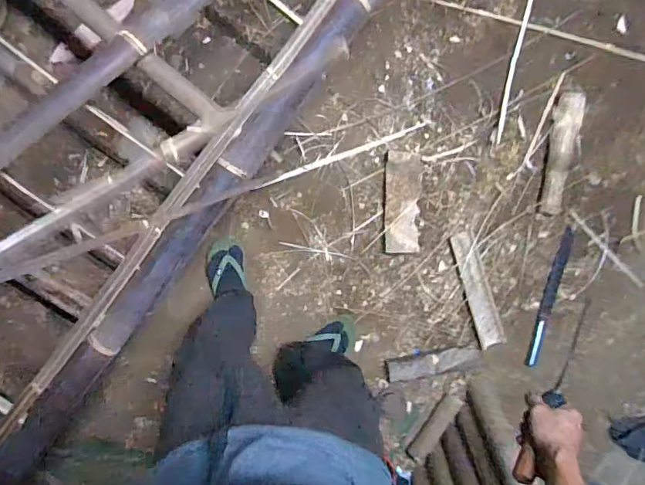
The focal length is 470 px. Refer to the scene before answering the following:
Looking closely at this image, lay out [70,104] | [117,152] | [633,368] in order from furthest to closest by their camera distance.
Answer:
1. [633,368]
2. [117,152]
3. [70,104]

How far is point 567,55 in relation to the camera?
4.497 ft

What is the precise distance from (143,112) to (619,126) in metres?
1.392

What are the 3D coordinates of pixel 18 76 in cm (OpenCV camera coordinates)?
(-80.6, -43.8, 123.6)

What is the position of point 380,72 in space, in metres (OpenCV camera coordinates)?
(0.167, -0.489, 1.340)

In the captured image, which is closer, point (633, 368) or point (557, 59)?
point (557, 59)

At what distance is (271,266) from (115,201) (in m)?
0.468

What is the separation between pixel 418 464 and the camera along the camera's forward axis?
1366 millimetres

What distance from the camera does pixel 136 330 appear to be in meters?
1.030

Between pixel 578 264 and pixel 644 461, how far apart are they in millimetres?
665

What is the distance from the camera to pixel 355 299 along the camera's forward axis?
138.5cm

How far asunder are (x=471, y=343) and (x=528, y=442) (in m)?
0.769

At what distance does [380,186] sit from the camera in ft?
4.432

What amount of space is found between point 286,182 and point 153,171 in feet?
1.222

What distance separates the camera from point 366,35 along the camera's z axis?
130.5cm

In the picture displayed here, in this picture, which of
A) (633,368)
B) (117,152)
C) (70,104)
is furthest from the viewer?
(633,368)

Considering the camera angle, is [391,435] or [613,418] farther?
[613,418]

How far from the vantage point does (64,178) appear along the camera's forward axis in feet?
4.232

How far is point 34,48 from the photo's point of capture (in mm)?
1190

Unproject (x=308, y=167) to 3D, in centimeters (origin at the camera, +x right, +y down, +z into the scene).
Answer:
(-4.1, -21.2, 132.6)

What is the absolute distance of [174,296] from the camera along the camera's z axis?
4.404 feet

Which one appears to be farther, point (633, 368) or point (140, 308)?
point (633, 368)

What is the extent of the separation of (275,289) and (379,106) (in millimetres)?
612
